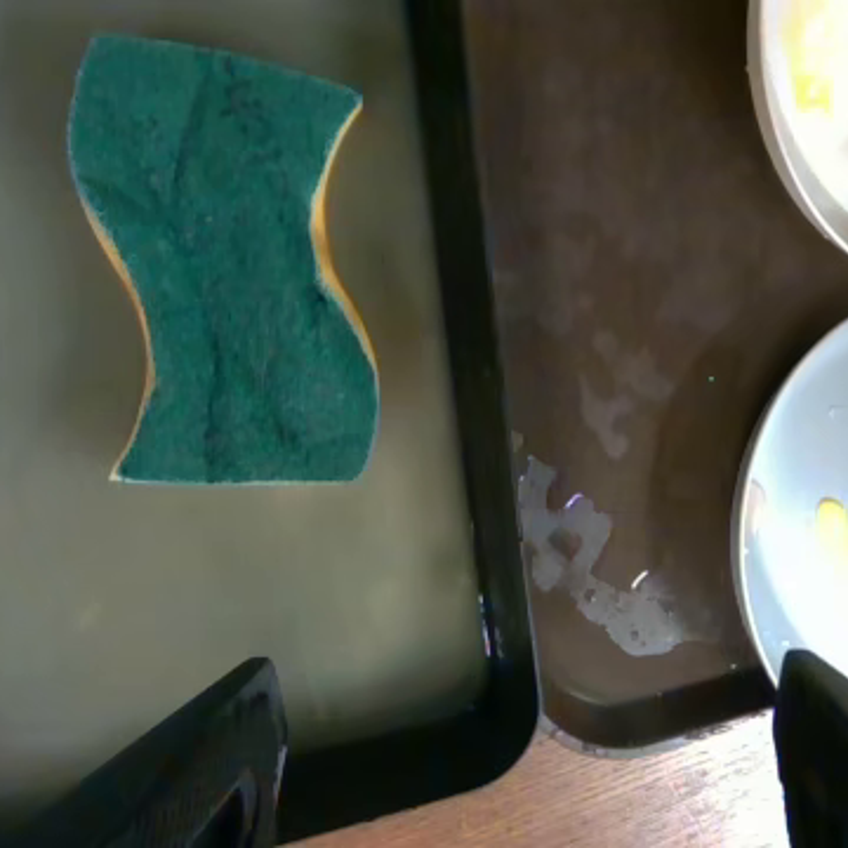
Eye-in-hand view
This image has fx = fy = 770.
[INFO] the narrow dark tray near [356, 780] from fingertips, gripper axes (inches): 2.2 left, then 5.3 down, then 3.8 forward
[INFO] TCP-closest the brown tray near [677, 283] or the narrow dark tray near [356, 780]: narrow dark tray
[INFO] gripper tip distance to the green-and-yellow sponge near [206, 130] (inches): 6.8
